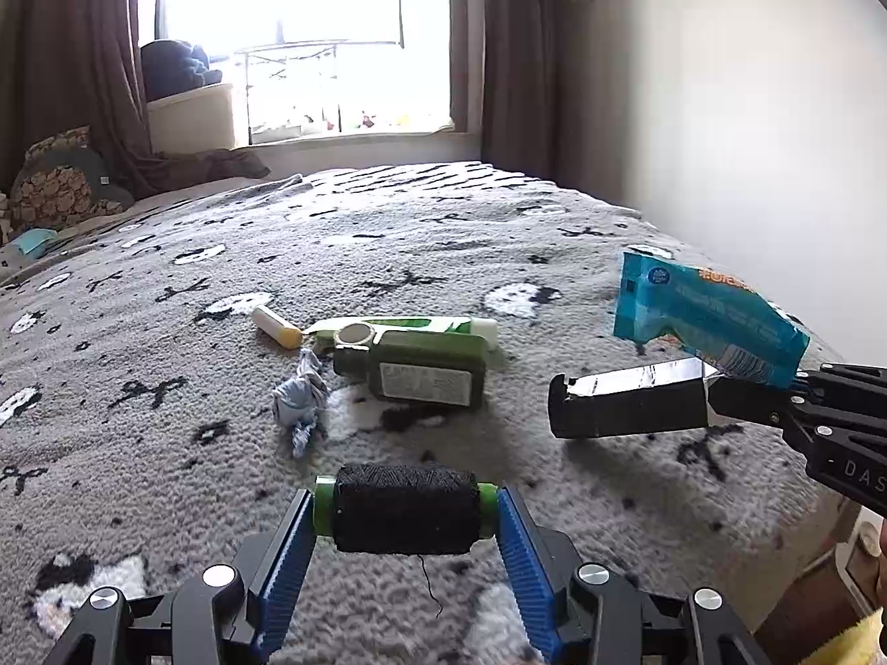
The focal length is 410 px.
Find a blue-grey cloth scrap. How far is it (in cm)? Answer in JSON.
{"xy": [301, 401], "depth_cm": 26.1}
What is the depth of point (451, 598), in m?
0.173
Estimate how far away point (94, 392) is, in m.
0.314
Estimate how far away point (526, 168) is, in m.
1.551
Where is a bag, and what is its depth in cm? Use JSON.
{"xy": [705, 318], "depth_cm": 13.7}
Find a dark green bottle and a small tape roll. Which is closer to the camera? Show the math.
Dark green bottle: pixel (420, 371), depth: about 26.4 cm
Small tape roll: pixel (355, 334), depth: about 32.1 cm
Compare the depths: 26.4 < 32.1
Answer: dark green bottle
